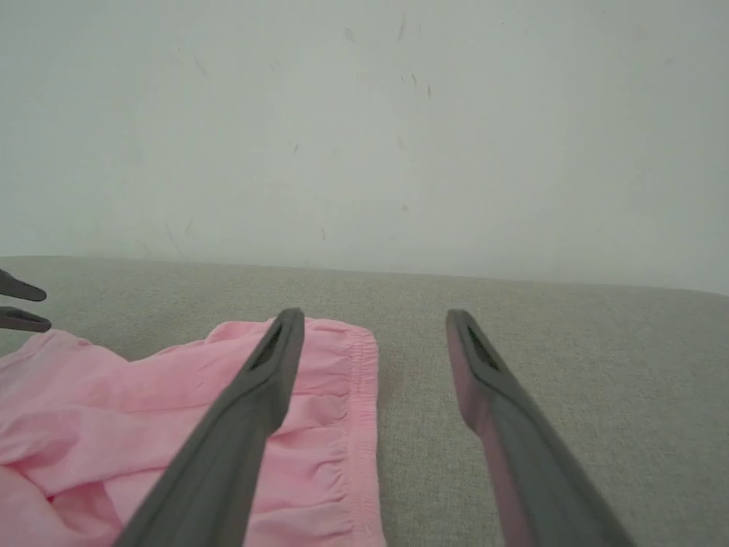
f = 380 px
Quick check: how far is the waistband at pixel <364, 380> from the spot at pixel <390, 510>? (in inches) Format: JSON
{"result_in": 2.9}

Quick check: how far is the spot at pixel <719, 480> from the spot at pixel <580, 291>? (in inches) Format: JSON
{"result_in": 8.7}

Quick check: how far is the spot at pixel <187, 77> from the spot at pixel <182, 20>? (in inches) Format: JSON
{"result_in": 2.5}

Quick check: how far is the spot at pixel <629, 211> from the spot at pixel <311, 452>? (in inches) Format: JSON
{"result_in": 19.2}

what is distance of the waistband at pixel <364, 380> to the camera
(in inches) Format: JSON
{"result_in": 9.6}

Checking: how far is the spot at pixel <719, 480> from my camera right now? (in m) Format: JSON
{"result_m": 0.195}

